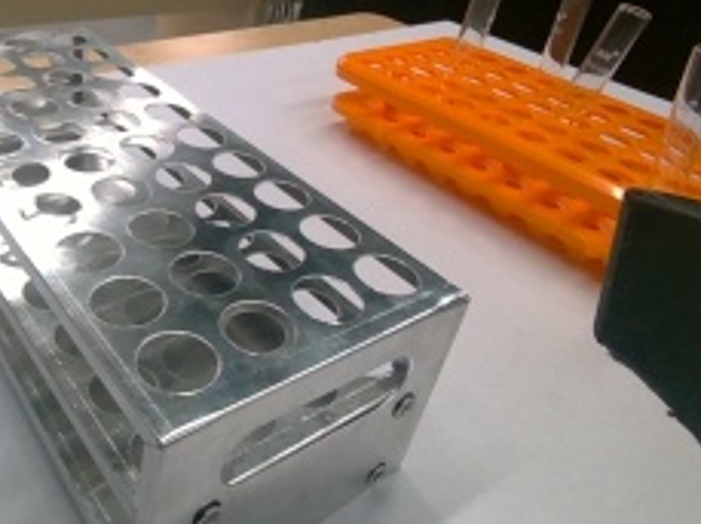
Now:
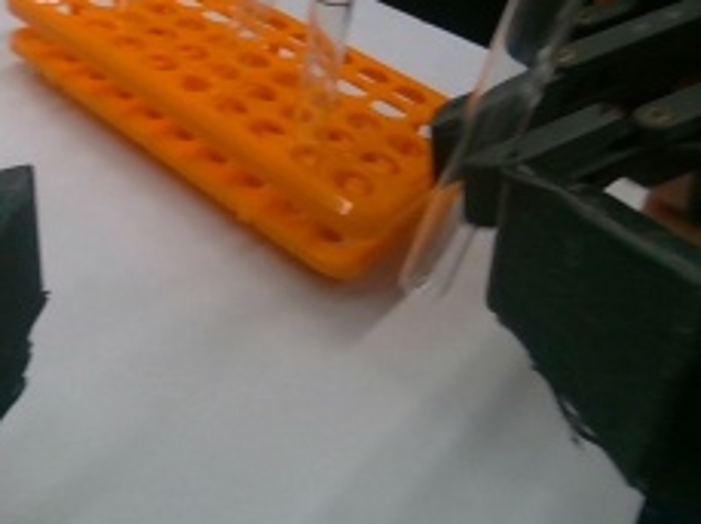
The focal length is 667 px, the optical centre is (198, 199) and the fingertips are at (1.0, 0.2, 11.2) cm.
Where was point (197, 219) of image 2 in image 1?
[534, 258]
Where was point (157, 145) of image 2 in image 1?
[492, 192]
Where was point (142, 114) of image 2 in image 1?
[469, 167]
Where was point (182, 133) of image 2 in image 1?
[511, 183]
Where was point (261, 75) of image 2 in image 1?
[588, 133]
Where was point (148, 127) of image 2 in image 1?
[479, 177]
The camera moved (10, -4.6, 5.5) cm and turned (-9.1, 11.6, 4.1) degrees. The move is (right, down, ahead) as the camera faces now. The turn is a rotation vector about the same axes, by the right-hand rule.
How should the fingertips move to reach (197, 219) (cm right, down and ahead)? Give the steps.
In image 1: (534, 258)
Lens distortion: small
Without the rotation = (534, 258) rotated by (9.1, -11.6, -4.1) degrees = (378, 133)
Parallax in x = 378 - 197 = 181 px
Pixels from centre = 378 - 198 = 180 px
Depth = (focal length * move right - pixels from centre * move ahead) / parallax = (667 * 10 - 180 * 5.5) / 181 = (6670 - 990) / 181 = 5680 / 181 = 31.4 cm
Right of the camera = (x - centre x) * depth / focal length = (197 - 198) * 31.4 / 667 = 0.0 cm
Down from the camera = (y - centre y) * depth / focal length = (219 - 199) * 31.4 / 667 = 0.9 cm
From the fingertips = (right, down, depth) - fingertips = (0.0, 0.9, 31.4) - (1.0, 0.2, 11.2) = (-1.0, 0.7, 20.2) cm
Between the fingers? no
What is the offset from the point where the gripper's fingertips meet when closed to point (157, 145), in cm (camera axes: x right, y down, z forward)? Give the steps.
In image 1: (492, 192)
Lens distortion: small
Without the rotation = (492, 192) rotated by (9.1, -11.6, -4.1) degrees = (340, 73)
Parallax in x = 340 - 157 = 183 px
Pixels from centre = 340 - 198 = 142 px
Depth = (focal length * move right - pixels from centre * move ahead) / parallax = (667 * 10 - 142 * 5.5) / 183 = (6670 - 781) / 183 = 5889 / 183 = 32.2 cm
Right of the camera = (x - centre x) * depth / focal length = (157 - 198) * 32.2 / 667 = -2.0 cm
Down from the camera = (y - centre y) * depth / focal length = (145 - 199) * 32.2 / 667 = -2.6 cm
From the fingertips = (right, down, depth) - fingertips = (-2.0, -2.6, 32.2) - (1.0, 0.2, 11.2) = (-3.0, -2.8, 21.0) cm
Between the fingers? no
